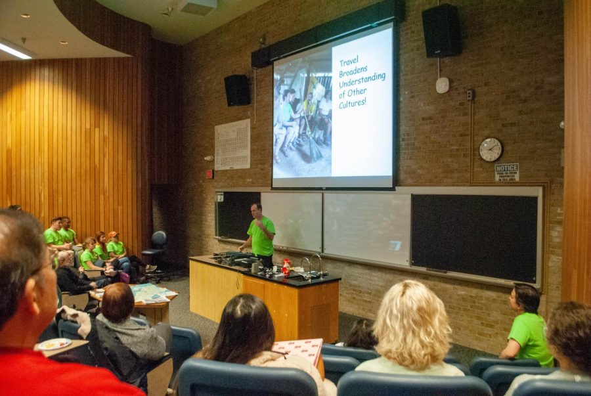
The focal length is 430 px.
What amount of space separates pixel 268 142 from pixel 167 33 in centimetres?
366

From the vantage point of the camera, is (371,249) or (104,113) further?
(104,113)

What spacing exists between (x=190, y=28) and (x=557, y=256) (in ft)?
25.3

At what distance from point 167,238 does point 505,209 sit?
7509 mm

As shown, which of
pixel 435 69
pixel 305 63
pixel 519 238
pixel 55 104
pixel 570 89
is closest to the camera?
pixel 570 89

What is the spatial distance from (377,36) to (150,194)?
558 centimetres

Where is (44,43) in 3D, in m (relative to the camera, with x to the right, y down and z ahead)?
(-4.34, -2.68, 7.44)

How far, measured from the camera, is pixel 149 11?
309 inches

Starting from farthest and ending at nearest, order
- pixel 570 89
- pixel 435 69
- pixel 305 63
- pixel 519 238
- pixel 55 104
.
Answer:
pixel 55 104 → pixel 305 63 → pixel 435 69 → pixel 519 238 → pixel 570 89

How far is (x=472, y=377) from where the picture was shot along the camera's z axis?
1367mm

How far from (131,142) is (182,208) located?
1958 millimetres

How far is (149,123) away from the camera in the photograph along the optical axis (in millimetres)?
8703

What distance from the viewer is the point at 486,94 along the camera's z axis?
4.54 m

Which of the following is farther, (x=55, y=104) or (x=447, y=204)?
(x=55, y=104)

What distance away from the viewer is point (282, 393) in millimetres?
1337

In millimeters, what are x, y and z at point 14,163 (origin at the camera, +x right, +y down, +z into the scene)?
(-5489, -679, 8383)

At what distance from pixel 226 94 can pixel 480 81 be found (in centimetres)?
500

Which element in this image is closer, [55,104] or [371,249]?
[371,249]

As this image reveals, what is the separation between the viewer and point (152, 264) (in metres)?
8.97

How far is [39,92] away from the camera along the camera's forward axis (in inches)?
329

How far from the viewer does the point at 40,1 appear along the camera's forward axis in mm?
5797

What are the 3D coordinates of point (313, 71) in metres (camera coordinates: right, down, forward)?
(0.27, -1.89, 6.44)

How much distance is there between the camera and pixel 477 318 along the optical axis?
180 inches
